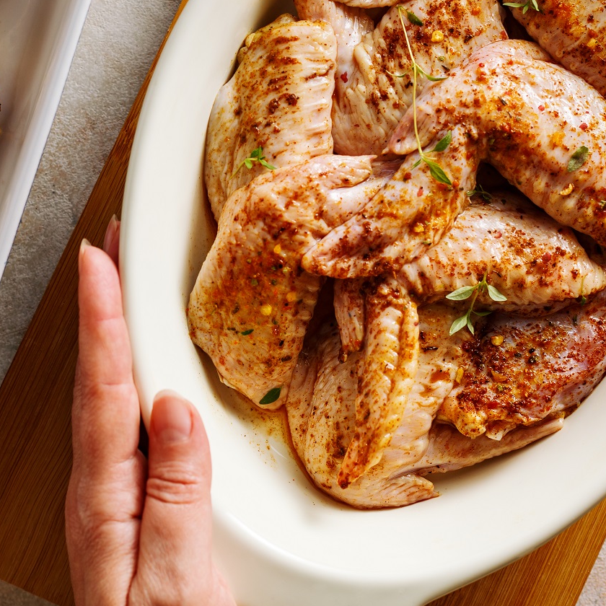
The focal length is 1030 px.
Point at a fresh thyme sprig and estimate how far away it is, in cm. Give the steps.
Position in the image: (415, 131)
Edges: (402, 6), (438, 182)
Apparent size = sqrt((438 - 402)**2 + (182 - 6)**2) = 180 px
True size ~ 5.4 cm
Distance = focal length * true size / apparent size = 1030 * 5.4 / 180 = 30.9 cm
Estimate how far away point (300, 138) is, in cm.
32.5
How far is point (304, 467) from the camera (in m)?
0.346
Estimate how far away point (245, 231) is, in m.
0.316
